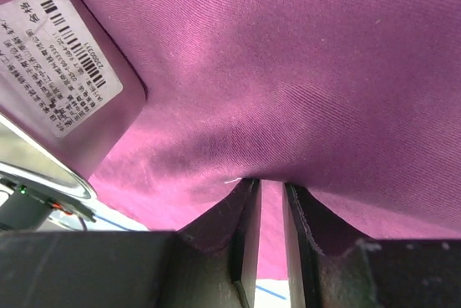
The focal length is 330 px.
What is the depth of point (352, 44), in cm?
8.2
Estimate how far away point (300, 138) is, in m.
0.114
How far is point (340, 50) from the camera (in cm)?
8.5
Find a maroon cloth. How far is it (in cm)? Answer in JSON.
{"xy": [353, 65], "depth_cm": 8.6}
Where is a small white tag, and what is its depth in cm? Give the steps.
Location: (53, 61)
Endpoints: (11, 84), (90, 34)
Span in pixels = sqrt((90 - 11)^2 + (84 - 34)^2) = 93 px
True span: about 3.0 cm
Distance from the camera = focal length * true span / span in pixels = 330 * 3.0 / 93 = 10.6 cm
